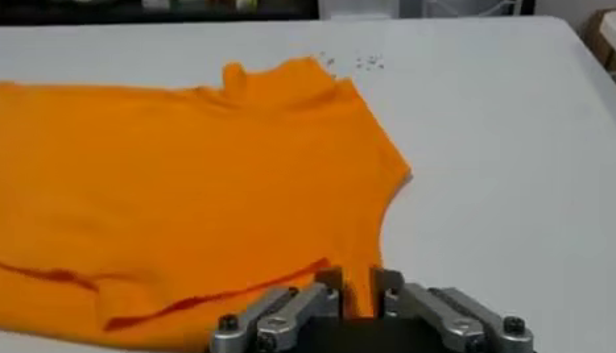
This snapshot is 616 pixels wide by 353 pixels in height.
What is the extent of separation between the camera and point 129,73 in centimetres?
60.5

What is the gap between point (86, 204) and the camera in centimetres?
39.0

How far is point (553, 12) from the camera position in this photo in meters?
1.793

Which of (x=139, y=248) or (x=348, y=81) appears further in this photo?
(x=348, y=81)

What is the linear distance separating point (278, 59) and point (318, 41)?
2.94 inches

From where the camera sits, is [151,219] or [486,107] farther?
[486,107]

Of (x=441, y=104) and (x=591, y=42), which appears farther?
(x=591, y=42)

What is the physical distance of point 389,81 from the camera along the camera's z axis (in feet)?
1.700

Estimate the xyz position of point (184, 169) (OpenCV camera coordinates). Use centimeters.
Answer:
(-11.8, -0.7, 42.2)

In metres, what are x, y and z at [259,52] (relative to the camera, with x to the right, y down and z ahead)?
(-0.068, -0.176, 0.617)

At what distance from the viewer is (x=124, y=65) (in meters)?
0.625

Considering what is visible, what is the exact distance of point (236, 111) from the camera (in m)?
0.494

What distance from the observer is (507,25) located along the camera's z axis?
60.8 cm

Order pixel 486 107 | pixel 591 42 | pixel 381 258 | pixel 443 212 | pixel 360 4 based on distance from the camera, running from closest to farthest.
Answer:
pixel 381 258 → pixel 443 212 → pixel 486 107 → pixel 360 4 → pixel 591 42

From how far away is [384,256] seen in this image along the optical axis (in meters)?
0.321

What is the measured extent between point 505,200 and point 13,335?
37.4 centimetres

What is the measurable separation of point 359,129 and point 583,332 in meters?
0.261

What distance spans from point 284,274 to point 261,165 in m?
0.130

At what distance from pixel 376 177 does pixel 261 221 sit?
10.8cm

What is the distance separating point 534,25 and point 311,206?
0.467 m

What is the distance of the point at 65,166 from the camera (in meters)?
0.441

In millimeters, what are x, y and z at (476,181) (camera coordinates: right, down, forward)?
(149, 4, 371)

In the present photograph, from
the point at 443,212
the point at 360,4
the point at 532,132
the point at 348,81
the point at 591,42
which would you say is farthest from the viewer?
the point at 591,42
